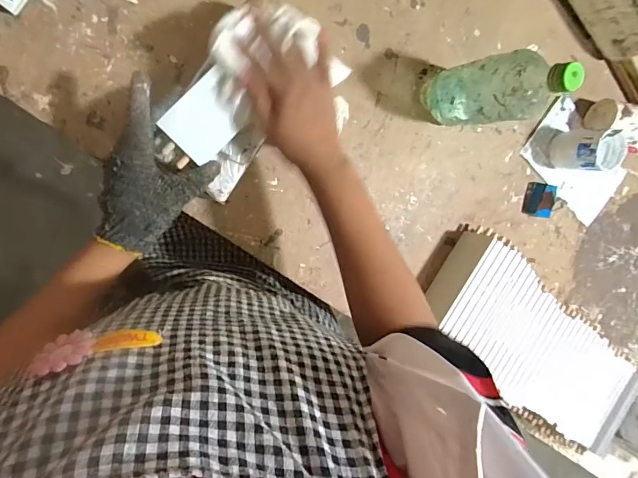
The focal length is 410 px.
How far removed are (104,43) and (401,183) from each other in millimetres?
431

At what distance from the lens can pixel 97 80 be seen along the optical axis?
1.472ft

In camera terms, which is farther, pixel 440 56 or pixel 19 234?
pixel 19 234

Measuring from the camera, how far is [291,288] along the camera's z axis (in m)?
0.623

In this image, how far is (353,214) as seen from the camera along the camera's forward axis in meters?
0.432

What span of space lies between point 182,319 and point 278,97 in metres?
0.242

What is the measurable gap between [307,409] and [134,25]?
1.490 ft

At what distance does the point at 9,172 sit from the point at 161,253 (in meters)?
0.862

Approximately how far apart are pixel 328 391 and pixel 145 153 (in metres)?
0.286

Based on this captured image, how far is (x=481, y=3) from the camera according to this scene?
63.6cm

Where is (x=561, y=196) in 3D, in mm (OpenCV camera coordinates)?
(449, -79, 777)

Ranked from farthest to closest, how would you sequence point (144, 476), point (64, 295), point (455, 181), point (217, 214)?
point (455, 181) → point (217, 214) → point (64, 295) → point (144, 476)

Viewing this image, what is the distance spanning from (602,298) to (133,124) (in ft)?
3.145

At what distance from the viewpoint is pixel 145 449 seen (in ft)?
0.618

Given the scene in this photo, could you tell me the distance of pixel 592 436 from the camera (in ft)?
2.735

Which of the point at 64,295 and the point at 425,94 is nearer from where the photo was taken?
the point at 64,295

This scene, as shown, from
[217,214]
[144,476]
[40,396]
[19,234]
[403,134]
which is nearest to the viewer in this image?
[144,476]

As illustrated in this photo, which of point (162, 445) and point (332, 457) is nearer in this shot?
point (162, 445)

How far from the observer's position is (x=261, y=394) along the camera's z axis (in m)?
0.244

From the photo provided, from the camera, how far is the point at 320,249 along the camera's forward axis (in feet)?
1.928

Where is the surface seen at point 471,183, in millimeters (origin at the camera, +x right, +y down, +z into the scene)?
(254, -93, 695)

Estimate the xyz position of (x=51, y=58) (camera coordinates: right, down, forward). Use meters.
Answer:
(-0.291, -0.196, 0.430)

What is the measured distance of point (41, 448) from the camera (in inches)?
7.50
